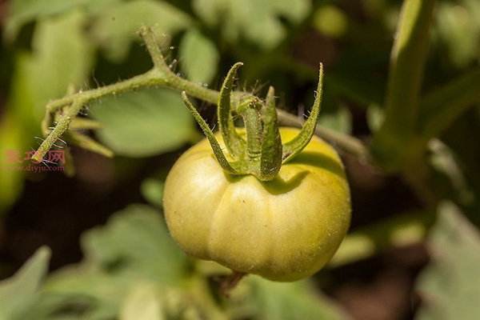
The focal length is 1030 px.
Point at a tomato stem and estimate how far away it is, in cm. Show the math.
Location: (224, 118)
Edges: (51, 101), (366, 149)
Size in pixels = √((366 - 51)² + (149 - 101)²) = 319 px
Real size ≈ 10.0 cm
Distance from the camera = focal length × real size / size in pixels = 1030 × 10.0 / 319 = 32.3 cm
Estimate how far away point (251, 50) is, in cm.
48.6
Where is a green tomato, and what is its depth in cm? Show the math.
Location: (261, 211)
Edges: (165, 208), (349, 214)
Size in pixels = √((349 - 165)² + (214 - 208)²) = 184 px
Real size ≈ 5.7 cm
Distance from the camera = focal length × real size / size in pixels = 1030 × 5.7 / 184 = 31.9 cm
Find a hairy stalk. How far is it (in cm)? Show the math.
Location: (169, 82)
Edges: (51, 102), (361, 142)
Size in pixels = √((361 - 51)² + (142 - 102)²) = 313 px
Real size ≈ 10.2 cm
Distance from the camera = focal length × real size / size in pixels = 1030 × 10.2 / 313 = 33.6 cm
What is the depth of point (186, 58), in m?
0.436
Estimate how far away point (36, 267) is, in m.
0.403
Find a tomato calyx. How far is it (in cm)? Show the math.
Location: (257, 131)
Edges: (196, 120), (310, 139)
Size in pixels = √((310 - 196)² + (139 - 120)²) = 116 px
Real size ≈ 3.5 cm
Distance from the camera = focal length × real size / size in pixels = 1030 × 3.5 / 116 = 31.1 cm
